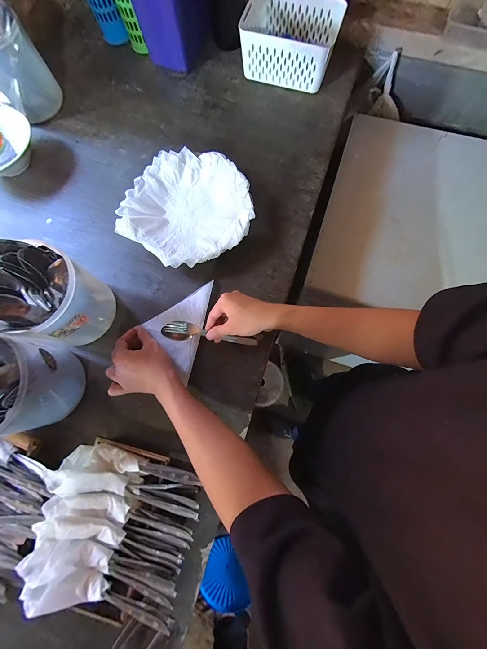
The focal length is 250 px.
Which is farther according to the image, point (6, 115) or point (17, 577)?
point (6, 115)

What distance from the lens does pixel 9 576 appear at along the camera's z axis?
35.5 centimetres

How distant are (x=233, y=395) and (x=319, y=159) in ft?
1.764

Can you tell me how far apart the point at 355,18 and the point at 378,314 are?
0.706 metres

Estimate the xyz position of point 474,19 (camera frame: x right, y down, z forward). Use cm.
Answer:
(48.9, -64.7, 53.4)

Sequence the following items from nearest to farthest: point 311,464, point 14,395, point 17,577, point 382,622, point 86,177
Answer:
point 382,622 → point 14,395 → point 17,577 → point 311,464 → point 86,177

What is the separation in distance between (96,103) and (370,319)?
0.783 m

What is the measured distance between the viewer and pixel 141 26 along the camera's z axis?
0.559 meters

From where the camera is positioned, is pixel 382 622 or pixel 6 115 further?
pixel 6 115

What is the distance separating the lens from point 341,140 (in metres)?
0.724

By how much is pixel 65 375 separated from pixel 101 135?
55.1cm

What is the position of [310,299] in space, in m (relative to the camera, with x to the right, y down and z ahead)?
(0.174, -0.066, 0.653)

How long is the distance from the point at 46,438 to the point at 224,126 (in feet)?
2.394

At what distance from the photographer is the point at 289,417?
1.306 meters

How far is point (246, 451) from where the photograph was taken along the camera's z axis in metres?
0.341

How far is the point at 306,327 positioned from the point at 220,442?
20.5cm

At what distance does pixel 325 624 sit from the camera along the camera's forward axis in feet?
0.586

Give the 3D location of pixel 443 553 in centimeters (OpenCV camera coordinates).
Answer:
(15.0, 17.2, 19.0)

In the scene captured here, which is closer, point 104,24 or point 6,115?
point 6,115

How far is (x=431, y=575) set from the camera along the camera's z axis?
18.4 centimetres

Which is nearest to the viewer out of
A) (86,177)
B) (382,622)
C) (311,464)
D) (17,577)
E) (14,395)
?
(382,622)

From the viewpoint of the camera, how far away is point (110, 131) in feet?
1.930

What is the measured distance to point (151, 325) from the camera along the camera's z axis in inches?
18.67
